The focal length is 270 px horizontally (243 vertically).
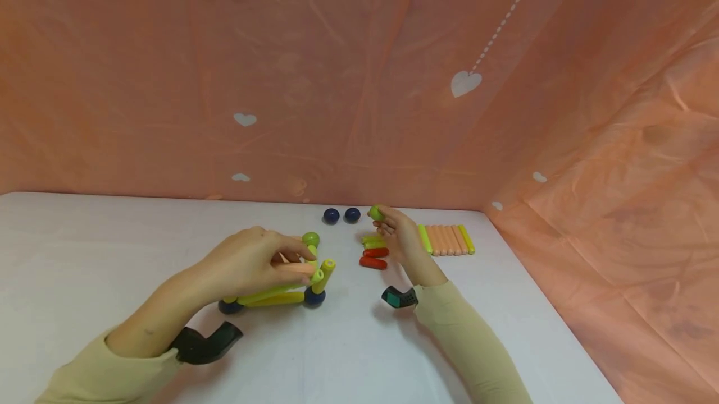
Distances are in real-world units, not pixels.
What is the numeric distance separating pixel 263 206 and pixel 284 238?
303mm

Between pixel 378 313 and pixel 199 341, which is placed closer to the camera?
pixel 199 341

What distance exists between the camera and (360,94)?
1.288ft

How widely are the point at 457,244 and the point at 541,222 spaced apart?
0.200m

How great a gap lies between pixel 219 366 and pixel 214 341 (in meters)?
0.116

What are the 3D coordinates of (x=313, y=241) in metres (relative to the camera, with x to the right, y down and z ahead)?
(-0.092, 0.085, 0.498)

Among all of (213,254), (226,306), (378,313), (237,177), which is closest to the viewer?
(213,254)

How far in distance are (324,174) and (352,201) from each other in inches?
4.93

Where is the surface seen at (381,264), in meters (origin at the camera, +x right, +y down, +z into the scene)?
(0.035, 0.136, 0.511)

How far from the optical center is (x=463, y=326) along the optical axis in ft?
1.182

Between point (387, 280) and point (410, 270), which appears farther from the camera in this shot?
point (387, 280)

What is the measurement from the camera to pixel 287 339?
38.0cm

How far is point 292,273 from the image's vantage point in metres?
0.300

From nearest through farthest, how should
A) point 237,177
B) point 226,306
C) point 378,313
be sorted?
point 226,306
point 378,313
point 237,177

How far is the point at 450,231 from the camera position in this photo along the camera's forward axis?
621 mm

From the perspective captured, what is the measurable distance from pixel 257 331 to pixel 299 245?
0.189 meters

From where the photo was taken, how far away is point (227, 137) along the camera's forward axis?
42.7 centimetres

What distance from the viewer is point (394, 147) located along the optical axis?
502 mm

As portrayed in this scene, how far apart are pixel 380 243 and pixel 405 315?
148mm

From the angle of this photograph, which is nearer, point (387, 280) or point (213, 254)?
point (213, 254)

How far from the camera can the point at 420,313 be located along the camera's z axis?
38.5 cm

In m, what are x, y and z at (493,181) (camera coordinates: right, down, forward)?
(0.317, -0.053, 0.649)

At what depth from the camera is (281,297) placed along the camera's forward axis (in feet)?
1.281
